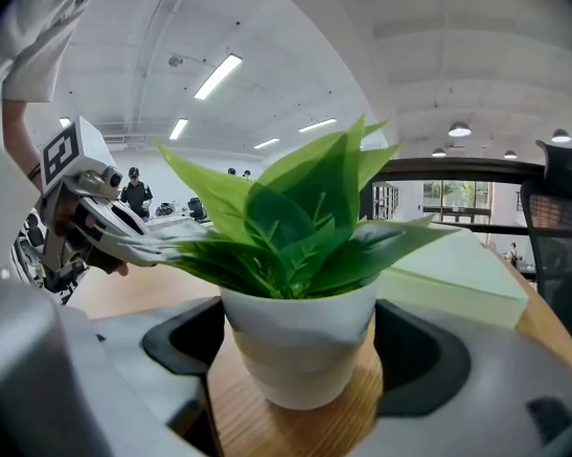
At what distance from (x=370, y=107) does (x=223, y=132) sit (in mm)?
5558

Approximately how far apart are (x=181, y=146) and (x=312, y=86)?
451.1cm

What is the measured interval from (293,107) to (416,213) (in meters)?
6.462

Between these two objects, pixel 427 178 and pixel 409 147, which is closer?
pixel 427 178

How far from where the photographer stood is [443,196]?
15.433ft

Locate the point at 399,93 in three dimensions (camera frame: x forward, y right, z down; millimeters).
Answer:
(2564, 2778, -3380)

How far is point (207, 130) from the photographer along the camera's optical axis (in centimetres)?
495.9

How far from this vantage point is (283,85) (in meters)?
3.088

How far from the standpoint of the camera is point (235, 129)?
5.281 m

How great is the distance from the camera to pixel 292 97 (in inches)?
143.72

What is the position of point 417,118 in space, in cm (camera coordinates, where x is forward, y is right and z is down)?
(327.9, 402.5, -341.9)

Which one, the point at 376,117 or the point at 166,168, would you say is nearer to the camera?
the point at 376,117

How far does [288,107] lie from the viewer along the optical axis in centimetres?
413.6

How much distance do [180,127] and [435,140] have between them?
8.150m

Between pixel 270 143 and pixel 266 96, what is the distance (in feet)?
8.143

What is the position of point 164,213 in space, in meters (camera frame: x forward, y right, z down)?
(3.172, -2.802, -0.319)

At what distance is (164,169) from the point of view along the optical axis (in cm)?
452.3

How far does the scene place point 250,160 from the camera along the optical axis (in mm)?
6872

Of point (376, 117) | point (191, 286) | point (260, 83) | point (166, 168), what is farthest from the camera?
point (166, 168)

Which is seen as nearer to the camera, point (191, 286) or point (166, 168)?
point (191, 286)

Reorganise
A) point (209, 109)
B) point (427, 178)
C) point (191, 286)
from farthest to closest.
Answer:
point (209, 109), point (427, 178), point (191, 286)

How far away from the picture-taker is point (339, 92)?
3.304 m

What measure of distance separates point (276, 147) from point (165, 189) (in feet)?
14.774
